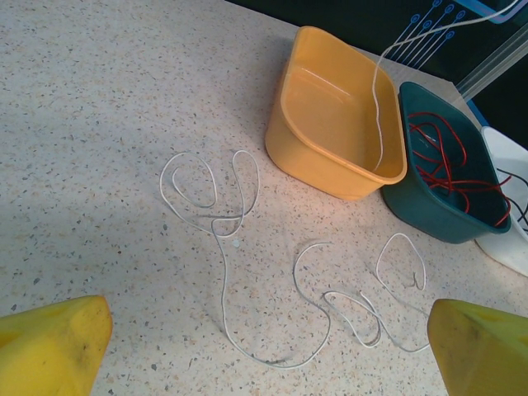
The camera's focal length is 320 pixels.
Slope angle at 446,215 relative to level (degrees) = 80
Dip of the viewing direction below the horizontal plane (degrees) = 49
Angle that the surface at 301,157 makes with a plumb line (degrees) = 12
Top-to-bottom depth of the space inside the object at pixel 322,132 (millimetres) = 63
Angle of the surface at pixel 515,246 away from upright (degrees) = 13
